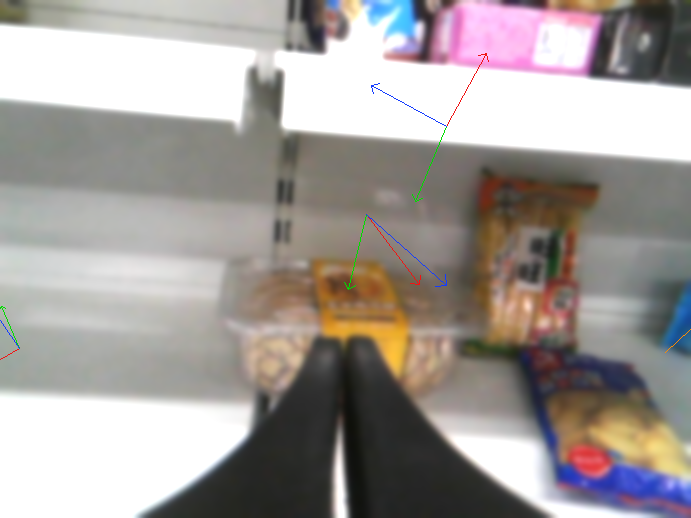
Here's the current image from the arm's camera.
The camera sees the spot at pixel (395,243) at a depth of 64.2 cm.
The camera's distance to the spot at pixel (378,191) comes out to 62.0 cm.
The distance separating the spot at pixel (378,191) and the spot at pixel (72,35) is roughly 41.5 cm.
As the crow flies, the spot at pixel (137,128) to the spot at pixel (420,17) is 37.1 cm.
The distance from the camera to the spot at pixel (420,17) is 34.3 cm.
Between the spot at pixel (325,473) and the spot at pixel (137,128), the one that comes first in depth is the spot at pixel (325,473).
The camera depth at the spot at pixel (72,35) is 23.8 cm.
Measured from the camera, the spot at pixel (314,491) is 6.3 cm away.
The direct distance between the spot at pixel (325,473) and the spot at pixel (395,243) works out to 57.8 cm.
